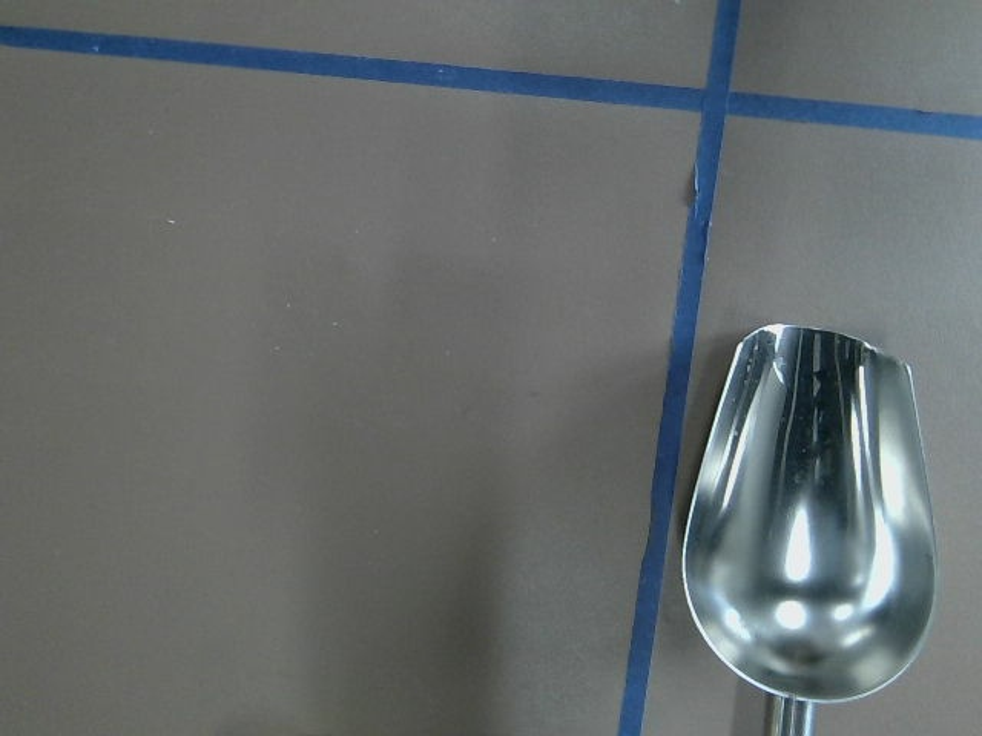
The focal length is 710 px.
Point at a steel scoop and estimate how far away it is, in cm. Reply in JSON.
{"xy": [809, 514], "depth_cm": 29.5}
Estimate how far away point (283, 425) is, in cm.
33.0
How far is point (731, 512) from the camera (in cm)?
30.0
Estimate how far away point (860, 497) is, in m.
0.293
